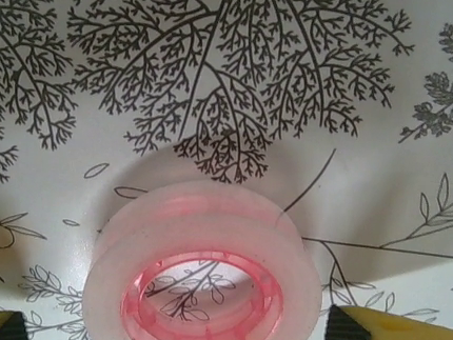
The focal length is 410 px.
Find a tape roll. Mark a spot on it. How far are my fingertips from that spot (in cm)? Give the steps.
Where the fingertips would meet: pixel (176, 328), depth: about 9.3 cm
Tape roll: pixel (193, 222), depth: about 8.0 cm
Forward = object depth - fingertip depth = 8.0 - 9.3 = -1.3 cm
Right of the fingertips: about 0.3 cm
Down from the fingertips: about -2.6 cm
Total distance = sqrt(forward^2 + right^2 + down^2) = sqrt((-1.3)^2 + 0.3^2 + (-2.6)^2) = 2.9 cm
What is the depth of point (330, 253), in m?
0.10
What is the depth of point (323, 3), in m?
0.07
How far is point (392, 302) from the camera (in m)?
0.10
